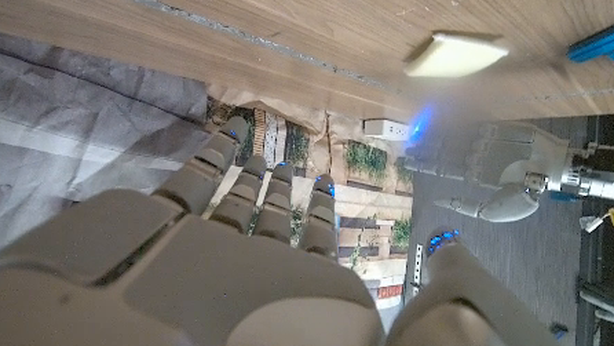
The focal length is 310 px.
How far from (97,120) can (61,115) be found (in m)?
0.048

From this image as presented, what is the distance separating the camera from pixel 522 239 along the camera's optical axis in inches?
74.37

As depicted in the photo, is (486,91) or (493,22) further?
(486,91)

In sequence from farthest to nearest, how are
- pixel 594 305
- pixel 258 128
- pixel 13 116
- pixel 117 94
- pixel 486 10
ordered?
pixel 594 305 > pixel 258 128 > pixel 117 94 > pixel 13 116 > pixel 486 10

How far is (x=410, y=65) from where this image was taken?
1.346 ft

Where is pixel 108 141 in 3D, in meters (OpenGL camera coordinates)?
(-0.344, 0.051, -0.520)

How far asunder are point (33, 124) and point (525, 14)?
0.632m

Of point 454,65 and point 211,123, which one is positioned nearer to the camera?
point 454,65

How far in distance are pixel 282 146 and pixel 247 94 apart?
0.141 m

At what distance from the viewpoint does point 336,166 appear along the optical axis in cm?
86.8

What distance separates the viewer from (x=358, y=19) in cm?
31.8

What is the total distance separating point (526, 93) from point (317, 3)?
45.1 centimetres

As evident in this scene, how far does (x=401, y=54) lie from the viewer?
0.406m

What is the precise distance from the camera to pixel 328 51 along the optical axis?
1.346ft

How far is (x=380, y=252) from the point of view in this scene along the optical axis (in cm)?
103.5

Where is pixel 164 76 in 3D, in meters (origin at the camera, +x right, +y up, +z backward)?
(-0.265, 0.165, -0.558)

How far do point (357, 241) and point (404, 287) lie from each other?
362 mm

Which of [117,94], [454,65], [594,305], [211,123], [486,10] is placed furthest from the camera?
[594,305]

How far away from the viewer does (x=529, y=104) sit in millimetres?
619

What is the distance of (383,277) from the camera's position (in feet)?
3.458

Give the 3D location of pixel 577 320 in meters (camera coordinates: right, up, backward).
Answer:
(1.463, -0.737, -1.740)

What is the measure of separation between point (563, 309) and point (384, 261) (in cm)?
141.8
